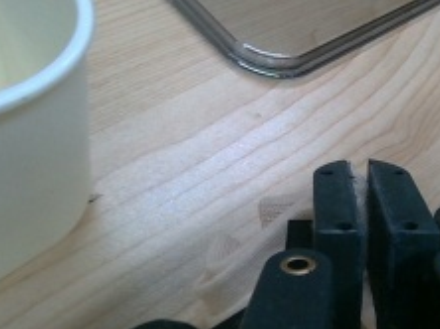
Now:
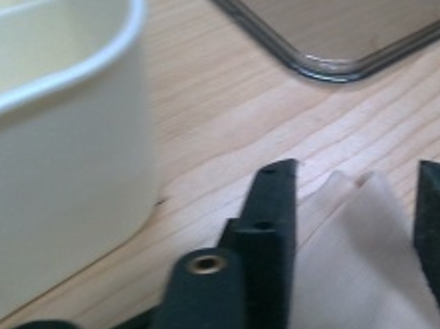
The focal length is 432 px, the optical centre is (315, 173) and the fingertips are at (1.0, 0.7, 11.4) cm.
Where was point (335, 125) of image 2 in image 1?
[274, 122]
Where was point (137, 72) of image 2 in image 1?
[82, 85]
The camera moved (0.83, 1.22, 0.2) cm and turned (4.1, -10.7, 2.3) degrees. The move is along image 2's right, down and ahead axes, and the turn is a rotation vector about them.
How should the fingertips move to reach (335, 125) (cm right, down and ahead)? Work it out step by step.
In image 1: (274, 122)
Lens distortion: small
Without the rotation = (274, 122) rotated by (-4.1, 10.7, -2.3) degrees = (354, 153)
Disparity in y = 153 - 125 = 28 px
Pixels from centre = 153 - 173 = -20 px
Depth = (focal length * move down - pixels from centre * move ahead) / disparity = (432 * 1.22 - (-20) * 0.2) / 28 = (527.04 - (-4)) / 28 = 531.04 / 28 = 19.0 cm
Right of the camera = (x - centre x) * depth / focal length = (335 - 315) * 19.0 / 432 = 0.9 cm
Down from the camera = (y - centre y) * depth / focal length = (125 - 173) * 19.0 / 432 = -2.1 cm
Offset = (right, down, depth) - fingertips = (0.9, -2.1, 19.0) - (1.0, 0.7, 11.4) = (-0.1, -2.8, 7.6) cm
Between the fingers? no
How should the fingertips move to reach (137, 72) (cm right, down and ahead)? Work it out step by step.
In image 1: (82, 85)
Lens distortion: small
Without the rotation = (82, 85) rotated by (-4.1, 10.7, -2.3) degrees = (177, 129)
Disparity in y = 129 - 72 = 57 px
Pixels from centre = 129 - 173 = -44 px
Depth = (focal length * move down - pixels from centre * move ahead) / disparity = (432 * 1.22 - (-44) * 0.2) / 57 = (527.04 - (-8.8)) / 57 = 535.84 / 57 = 9.4 cm
Right of the camera = (x - centre x) * depth / focal length = (137 - 315) * 9.4 / 432 = -3.9 cm
Down from the camera = (y - centre y) * depth / focal length = (72 - 173) * 9.4 / 432 = -2.2 cm
Offset = (right, down, depth) - fingertips = (-3.9, -2.2, 9.4) - (1.0, 0.7, 11.4) = (-4.9, -2.9, -2.0) cm
Between the fingers? no
